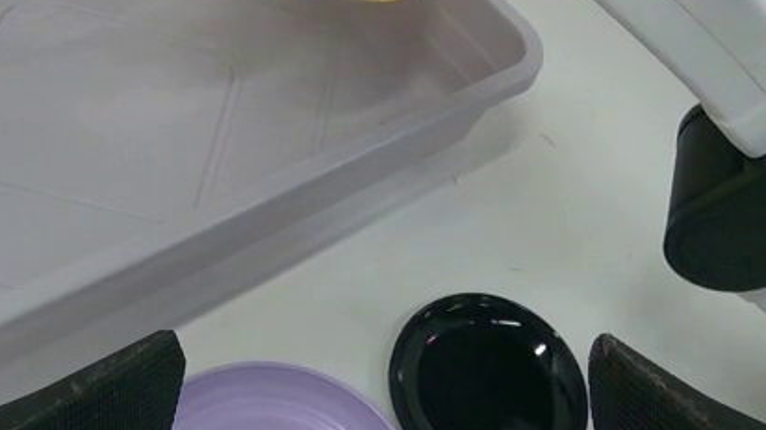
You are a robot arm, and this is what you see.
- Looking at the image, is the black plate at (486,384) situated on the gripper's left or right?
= right
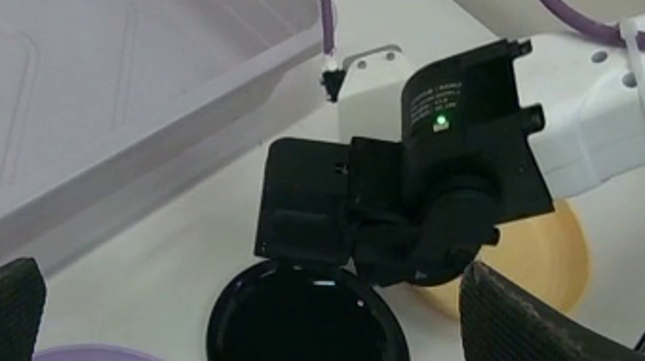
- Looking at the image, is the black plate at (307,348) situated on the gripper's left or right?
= right
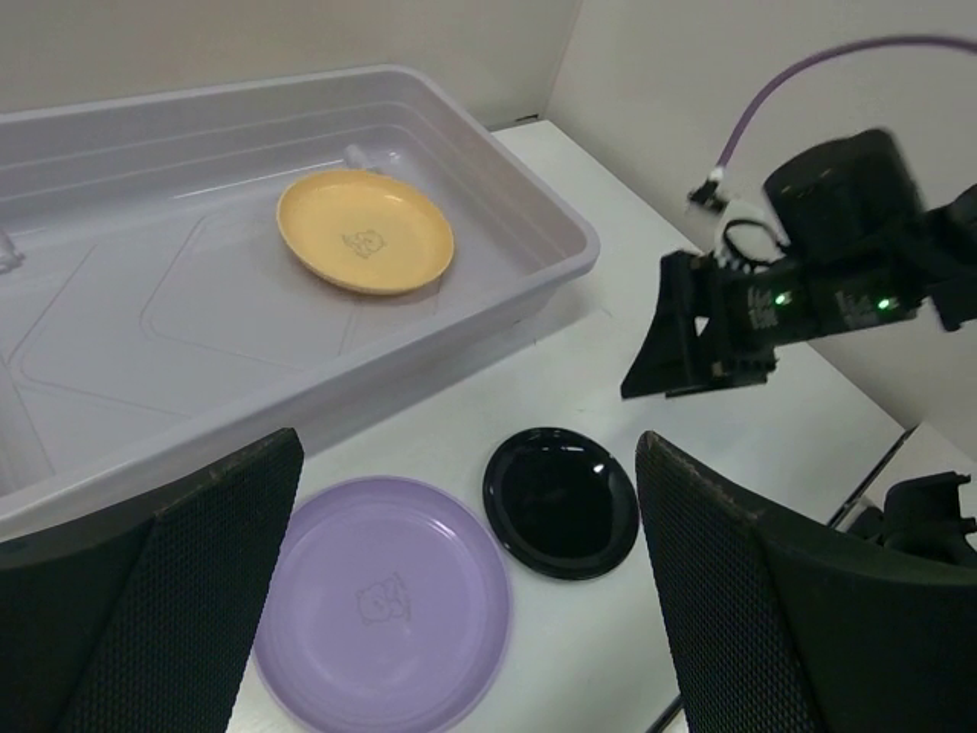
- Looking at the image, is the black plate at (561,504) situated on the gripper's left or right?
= right
